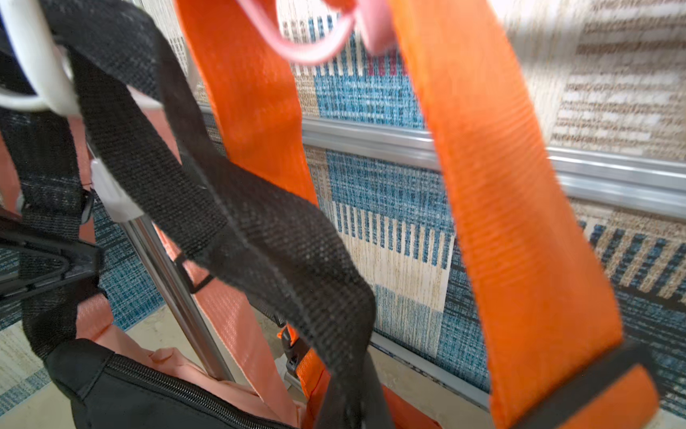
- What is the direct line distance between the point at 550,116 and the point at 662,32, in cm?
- The distance is about 7.8 cm.
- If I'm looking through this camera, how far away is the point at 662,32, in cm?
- I'd say 18.4 cm.
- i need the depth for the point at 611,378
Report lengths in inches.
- I'd say 2.3 in.
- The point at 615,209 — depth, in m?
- That's 0.249 m.
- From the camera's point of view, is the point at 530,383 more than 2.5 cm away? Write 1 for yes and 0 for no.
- 1
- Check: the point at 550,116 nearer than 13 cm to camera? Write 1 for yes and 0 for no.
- 0
